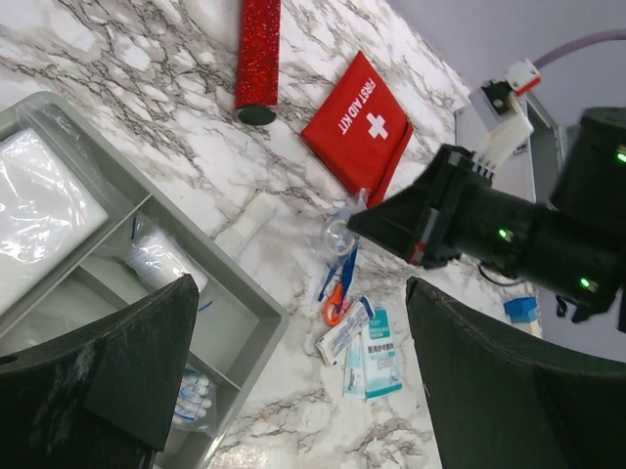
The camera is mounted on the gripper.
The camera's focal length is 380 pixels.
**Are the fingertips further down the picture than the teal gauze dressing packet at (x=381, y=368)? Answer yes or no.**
No

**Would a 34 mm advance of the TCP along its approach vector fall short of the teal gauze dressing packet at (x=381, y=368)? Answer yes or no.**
Yes

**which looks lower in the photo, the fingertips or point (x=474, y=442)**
Point (x=474, y=442)

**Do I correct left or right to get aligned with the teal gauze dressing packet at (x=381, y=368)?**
Right

